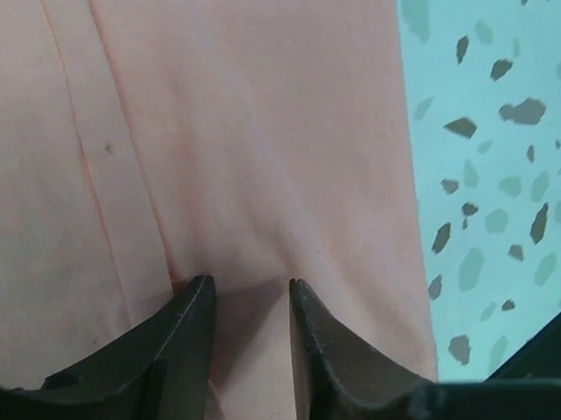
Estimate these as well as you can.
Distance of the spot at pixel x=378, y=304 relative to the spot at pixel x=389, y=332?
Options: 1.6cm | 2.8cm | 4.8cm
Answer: 1.6cm
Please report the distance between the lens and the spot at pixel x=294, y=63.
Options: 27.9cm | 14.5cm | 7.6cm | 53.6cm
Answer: 14.5cm
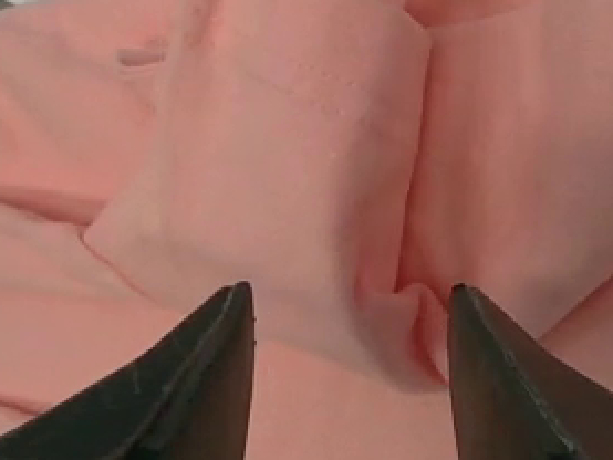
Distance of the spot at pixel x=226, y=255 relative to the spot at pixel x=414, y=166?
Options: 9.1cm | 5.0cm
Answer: 5.0cm
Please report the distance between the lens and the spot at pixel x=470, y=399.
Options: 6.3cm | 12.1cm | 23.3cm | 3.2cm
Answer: 12.1cm
